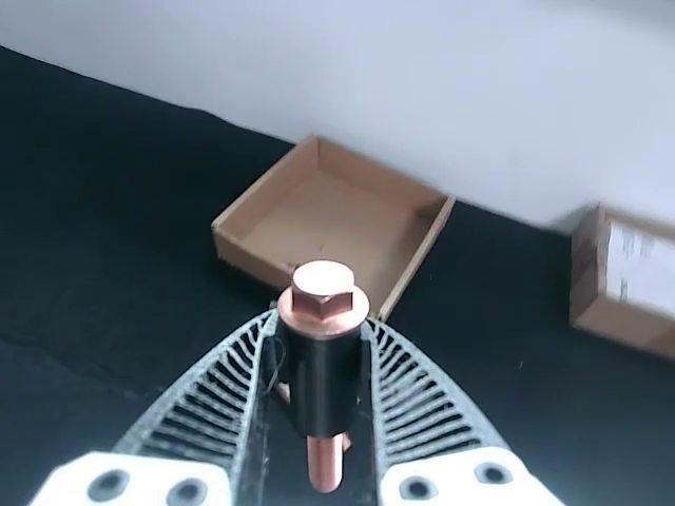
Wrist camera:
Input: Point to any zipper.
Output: No zipper visible
Input: Nearer to camera: the surface at (x=244, y=25), or the surface at (x=165, y=355)?
Output: The surface at (x=165, y=355)
Input: Give an estimate of the distance between the box @ (x=332, y=226) and the surface at (x=210, y=448). Give it in mm.
Output: 374 mm
